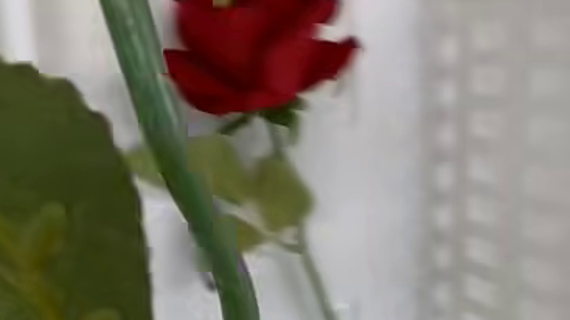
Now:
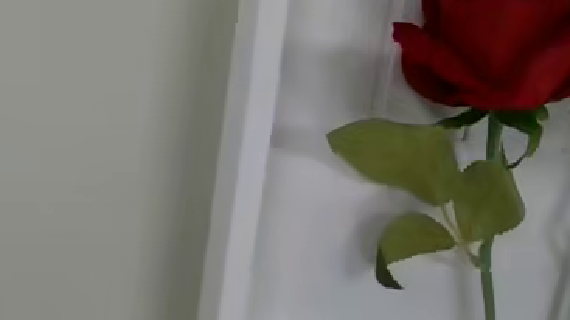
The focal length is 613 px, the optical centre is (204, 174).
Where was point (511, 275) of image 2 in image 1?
[333, 253]
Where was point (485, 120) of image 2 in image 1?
[262, 120]
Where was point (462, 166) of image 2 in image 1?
[253, 166]
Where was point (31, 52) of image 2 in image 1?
out of view
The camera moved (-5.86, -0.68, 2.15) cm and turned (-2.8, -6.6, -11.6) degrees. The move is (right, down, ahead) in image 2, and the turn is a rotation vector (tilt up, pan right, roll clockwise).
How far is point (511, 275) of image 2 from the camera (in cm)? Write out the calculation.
Same point in image 1: (333, 253)
Lens distortion: small
Corrected for the turn = (333, 253) rotated by (2.8, 6.6, 11.6) degrees = (391, 257)
Parallax in x = 391 − 511 = -120 px
Pixels from centre = 391 − 204 = 187 px
Depth = (focal length × move right − pixels from centre × move ahead) / parallax = (613 × (-5.86) − 187 × 2.15) / (-120) = (-3592.18 − 402.05) / (-120) = -3994.23 / (-120) = 33.3 cm
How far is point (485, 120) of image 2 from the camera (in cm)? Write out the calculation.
Same point in image 1: (262, 120)
Lens distortion: small
Corrected for the turn = (262, 120) rotated by (2.8, 6.6, 11.6) degrees = (347, 109)
Parallax in x = 347 − 485 = -138 px
Pixels from centre = 347 − 204 = 143 px
Depth = (focal length × move right − pixels from centre × move ahead) / parallax = (613 × (-5.86) − 143 × 2.15) / (-138) = (-3592.18 − 307.45) / (-138) = -3899.63 / (-138) = 28.3 cm
